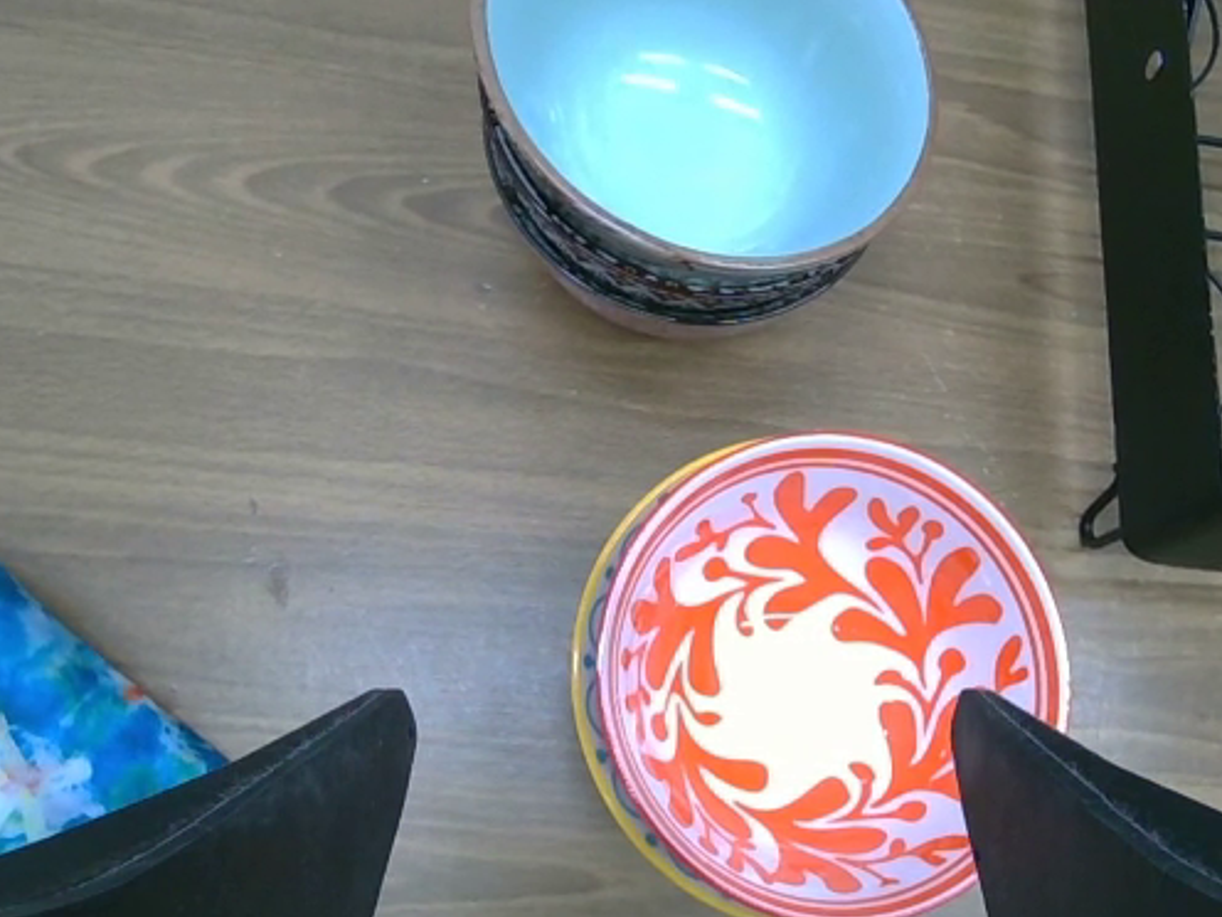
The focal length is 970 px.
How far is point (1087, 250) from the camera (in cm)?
35.6
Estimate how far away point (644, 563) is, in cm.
22.6
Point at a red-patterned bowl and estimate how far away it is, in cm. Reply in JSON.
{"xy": [826, 669], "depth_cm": 27.0}
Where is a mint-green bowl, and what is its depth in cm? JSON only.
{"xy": [703, 114], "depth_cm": 27.0}
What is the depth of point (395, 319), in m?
0.306
